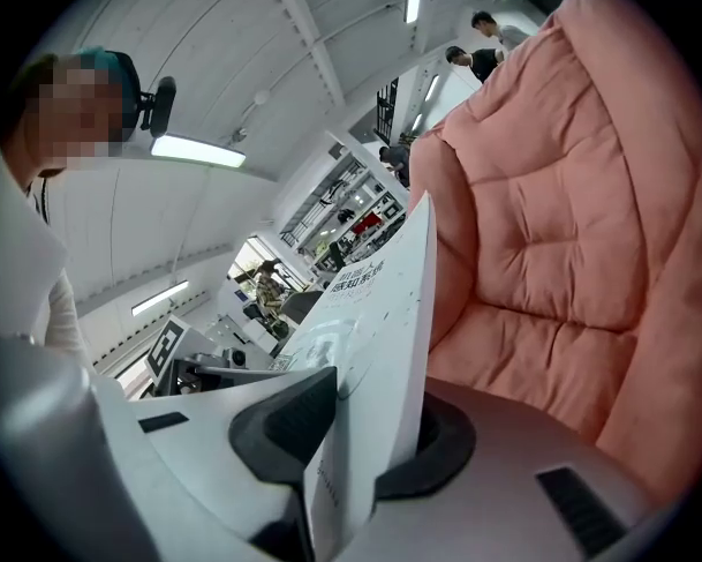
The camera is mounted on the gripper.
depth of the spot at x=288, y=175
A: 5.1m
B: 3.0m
B: 3.0m
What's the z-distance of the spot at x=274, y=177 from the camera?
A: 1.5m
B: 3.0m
B: 3.0m
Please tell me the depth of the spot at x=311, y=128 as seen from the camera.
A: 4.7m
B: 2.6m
B: 2.6m
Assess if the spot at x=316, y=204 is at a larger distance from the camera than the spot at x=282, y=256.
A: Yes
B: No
B: No
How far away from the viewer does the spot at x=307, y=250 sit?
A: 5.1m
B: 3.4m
B: 3.4m
